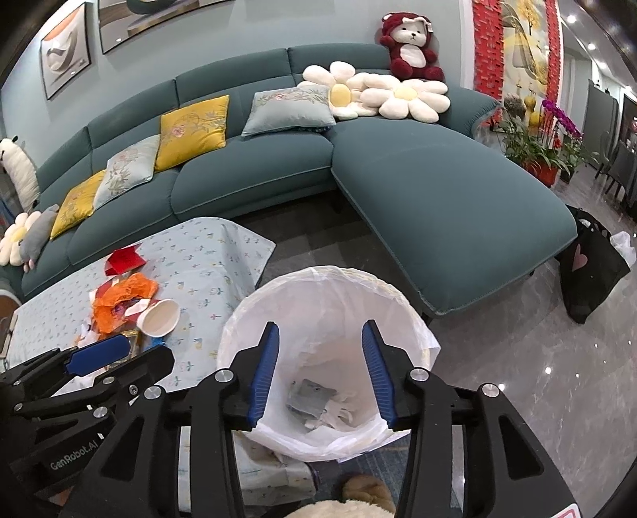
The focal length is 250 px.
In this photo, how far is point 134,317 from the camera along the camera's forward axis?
0.289 metres

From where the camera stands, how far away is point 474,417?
62mm

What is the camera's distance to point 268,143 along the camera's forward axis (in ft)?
3.054

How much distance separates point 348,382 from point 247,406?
1.402ft

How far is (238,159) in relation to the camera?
88.9 cm

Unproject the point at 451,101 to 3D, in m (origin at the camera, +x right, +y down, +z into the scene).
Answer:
(0.714, -0.904, 0.977)

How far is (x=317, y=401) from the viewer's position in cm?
41.7

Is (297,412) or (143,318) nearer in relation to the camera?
(143,318)

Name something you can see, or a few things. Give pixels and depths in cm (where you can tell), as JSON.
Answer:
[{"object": "white-lined trash bin", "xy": [318, 279], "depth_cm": 35.0}, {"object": "grey cloth", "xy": [311, 398], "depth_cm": 42.3}, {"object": "black bag", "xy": [589, 262]}, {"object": "teal sectional sofa", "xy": [445, 199], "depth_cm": 55.8}, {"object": "red-and-white paper cup", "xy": [157, 316], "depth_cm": 30.3}]

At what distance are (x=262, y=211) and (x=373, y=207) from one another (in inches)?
31.22

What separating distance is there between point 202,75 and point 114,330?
146.5cm

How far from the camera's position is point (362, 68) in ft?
3.922

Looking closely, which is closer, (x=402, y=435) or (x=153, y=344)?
(x=153, y=344)

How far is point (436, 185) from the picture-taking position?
23.52 inches

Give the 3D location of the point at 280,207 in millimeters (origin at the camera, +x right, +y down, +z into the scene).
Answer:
(-212, -325, 1299)

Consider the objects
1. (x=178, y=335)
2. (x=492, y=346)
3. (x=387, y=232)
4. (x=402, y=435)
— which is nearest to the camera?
(x=178, y=335)

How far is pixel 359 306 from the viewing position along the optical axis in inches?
14.58

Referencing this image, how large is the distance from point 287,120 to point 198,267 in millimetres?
843
